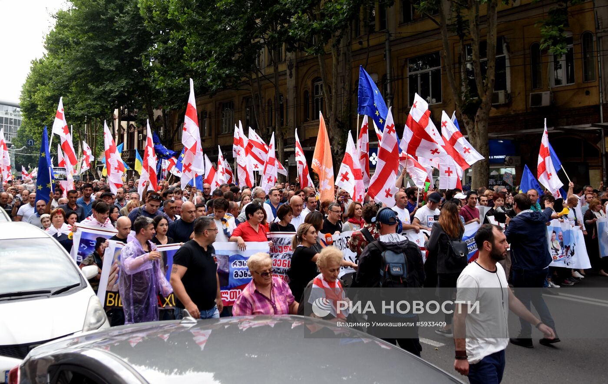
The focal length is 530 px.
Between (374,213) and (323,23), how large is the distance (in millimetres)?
14622

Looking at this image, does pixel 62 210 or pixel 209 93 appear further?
pixel 209 93

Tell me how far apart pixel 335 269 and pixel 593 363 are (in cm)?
363

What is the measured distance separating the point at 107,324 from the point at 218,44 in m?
22.1

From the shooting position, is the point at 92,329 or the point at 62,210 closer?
the point at 92,329

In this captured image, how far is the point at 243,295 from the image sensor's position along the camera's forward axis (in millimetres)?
4281

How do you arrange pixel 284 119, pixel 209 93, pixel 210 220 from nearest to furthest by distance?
pixel 210 220 → pixel 284 119 → pixel 209 93

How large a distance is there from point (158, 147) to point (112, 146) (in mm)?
9229

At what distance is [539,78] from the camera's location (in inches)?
816

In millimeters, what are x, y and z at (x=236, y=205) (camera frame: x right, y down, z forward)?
(-1150, 226, 8961)

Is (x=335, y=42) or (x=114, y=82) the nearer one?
(x=335, y=42)

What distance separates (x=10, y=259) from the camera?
214 inches

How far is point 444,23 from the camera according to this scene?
18.5m

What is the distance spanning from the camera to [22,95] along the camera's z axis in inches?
2077

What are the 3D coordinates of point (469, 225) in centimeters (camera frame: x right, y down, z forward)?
(270, 55, 860)

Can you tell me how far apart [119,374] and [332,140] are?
69.9 feet

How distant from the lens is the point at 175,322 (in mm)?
3053

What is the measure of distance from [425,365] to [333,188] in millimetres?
8707

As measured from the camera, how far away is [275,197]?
10.6 meters

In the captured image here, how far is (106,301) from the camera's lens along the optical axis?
6090 millimetres

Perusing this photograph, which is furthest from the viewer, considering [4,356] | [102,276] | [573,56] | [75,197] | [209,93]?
[209,93]

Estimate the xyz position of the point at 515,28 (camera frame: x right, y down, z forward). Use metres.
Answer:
(8.56, -6.61, 21.27)

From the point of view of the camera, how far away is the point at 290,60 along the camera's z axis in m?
31.7
